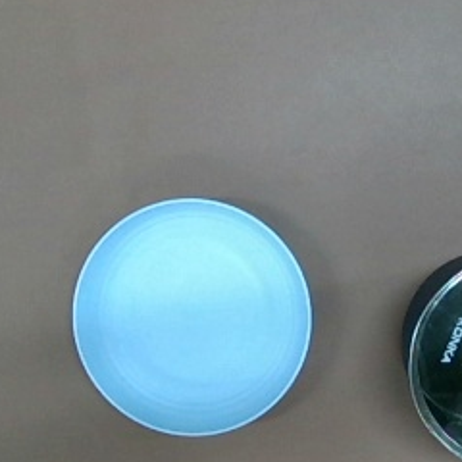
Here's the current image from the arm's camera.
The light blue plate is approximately 20cm in width.
